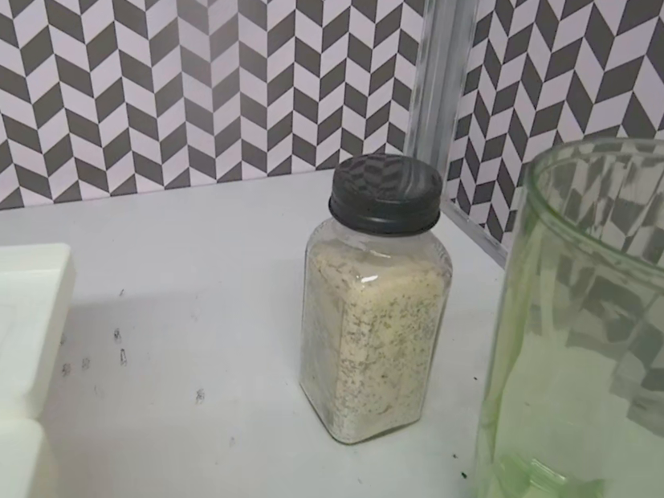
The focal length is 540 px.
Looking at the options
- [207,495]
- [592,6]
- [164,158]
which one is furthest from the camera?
[164,158]

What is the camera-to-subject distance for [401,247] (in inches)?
9.18

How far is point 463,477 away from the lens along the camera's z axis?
0.272 m

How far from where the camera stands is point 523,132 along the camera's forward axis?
464 millimetres

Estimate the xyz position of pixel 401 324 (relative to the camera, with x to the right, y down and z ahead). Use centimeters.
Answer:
(2.7, 3.0, 24.3)

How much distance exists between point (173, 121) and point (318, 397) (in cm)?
28.6

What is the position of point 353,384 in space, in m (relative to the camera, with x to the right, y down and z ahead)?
(0.007, 0.057, 0.251)

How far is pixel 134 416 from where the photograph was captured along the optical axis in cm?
26.6

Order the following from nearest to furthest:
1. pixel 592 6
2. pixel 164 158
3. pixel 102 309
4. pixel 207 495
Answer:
pixel 207 495, pixel 102 309, pixel 592 6, pixel 164 158

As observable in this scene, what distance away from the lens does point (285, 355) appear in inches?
12.61

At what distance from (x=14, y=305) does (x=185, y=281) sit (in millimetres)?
201

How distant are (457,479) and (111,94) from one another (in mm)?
360

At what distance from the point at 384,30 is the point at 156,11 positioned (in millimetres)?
203

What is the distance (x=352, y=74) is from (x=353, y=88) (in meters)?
0.013

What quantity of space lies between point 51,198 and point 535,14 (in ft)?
1.346

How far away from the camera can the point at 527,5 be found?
44.3cm

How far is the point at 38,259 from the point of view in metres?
0.201

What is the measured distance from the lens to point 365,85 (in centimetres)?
52.3

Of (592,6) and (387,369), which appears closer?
(387,369)

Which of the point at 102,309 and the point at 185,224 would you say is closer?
the point at 102,309

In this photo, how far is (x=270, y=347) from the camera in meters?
0.323

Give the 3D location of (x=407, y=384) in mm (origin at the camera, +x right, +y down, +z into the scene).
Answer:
(32, 59, 269)
